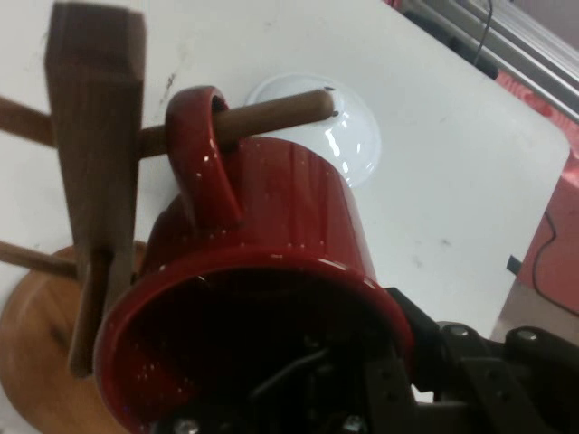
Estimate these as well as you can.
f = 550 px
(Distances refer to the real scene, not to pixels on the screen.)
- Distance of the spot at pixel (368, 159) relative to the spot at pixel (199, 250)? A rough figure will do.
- approx 30 centimeters
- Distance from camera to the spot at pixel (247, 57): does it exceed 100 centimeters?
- no
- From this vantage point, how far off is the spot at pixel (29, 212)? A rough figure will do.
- About 44 centimeters from the camera.
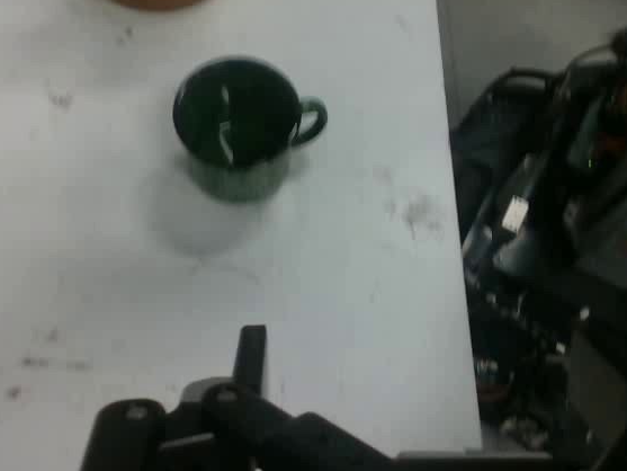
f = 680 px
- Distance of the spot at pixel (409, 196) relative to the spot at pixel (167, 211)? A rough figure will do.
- approx 20 centimeters
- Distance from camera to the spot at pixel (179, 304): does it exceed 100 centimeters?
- no
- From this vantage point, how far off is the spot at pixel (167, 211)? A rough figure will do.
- About 54 centimeters from the camera.
